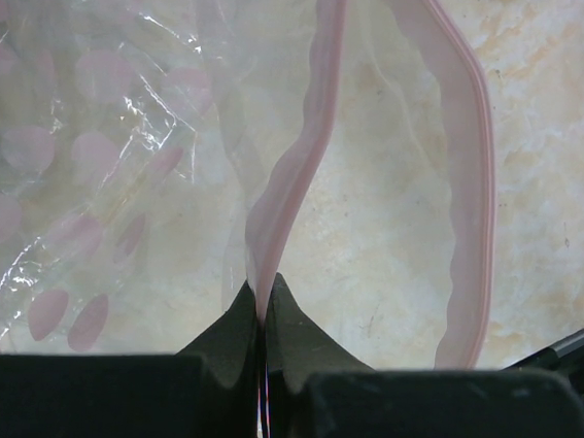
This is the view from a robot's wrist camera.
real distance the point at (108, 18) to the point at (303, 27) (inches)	5.2
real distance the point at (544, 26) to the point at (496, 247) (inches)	7.4
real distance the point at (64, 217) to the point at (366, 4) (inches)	10.3
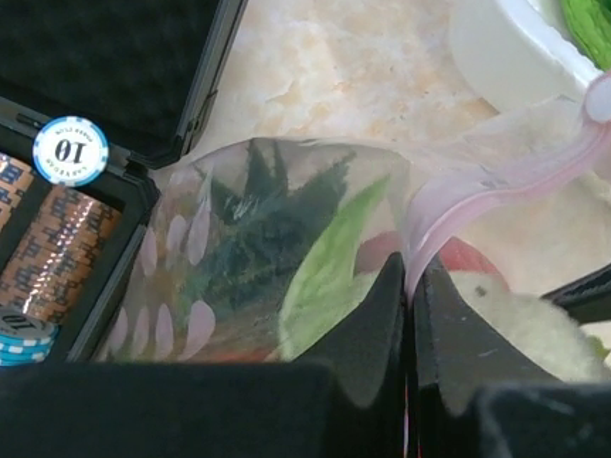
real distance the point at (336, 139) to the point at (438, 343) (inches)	14.4
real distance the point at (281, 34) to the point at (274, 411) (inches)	17.6
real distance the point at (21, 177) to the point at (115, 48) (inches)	3.5
